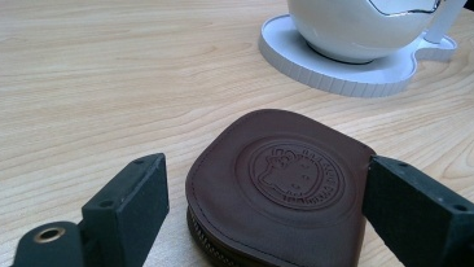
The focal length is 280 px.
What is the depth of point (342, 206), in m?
0.131
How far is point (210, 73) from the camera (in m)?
0.256
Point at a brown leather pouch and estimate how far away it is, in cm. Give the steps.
Pixel: (277, 176)
Opposite edges: (196, 162), (362, 236)
Apparent span = √((362 - 196)² + (236 - 162)²) = 182 px
Actual span ≈ 8.4 cm
Depth = focal length × actual span / apparent span = 280 × 8.4 / 182 = 12.9 cm
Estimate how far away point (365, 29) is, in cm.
23.0
